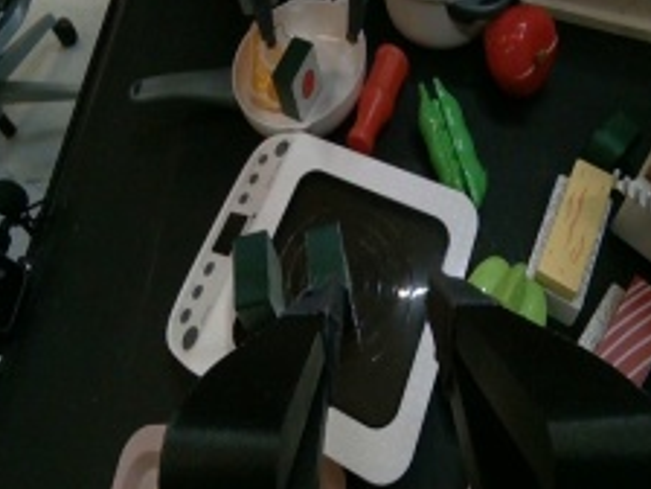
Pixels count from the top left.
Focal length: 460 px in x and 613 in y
The estimated width of the tomato is 0.06 m.
